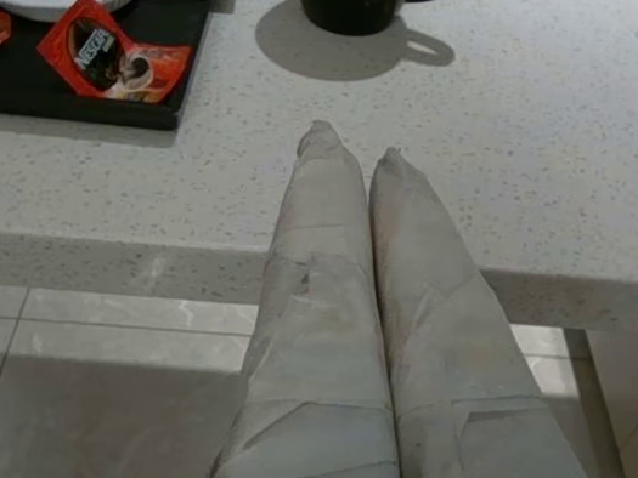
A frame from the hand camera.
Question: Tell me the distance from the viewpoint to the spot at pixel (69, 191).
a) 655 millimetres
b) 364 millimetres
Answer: b

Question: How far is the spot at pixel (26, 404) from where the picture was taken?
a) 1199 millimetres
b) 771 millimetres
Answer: a

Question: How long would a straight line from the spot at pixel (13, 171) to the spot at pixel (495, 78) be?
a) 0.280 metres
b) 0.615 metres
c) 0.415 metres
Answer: a

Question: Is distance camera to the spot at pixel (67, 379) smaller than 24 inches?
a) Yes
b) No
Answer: b

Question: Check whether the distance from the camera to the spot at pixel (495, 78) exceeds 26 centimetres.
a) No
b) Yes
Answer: b

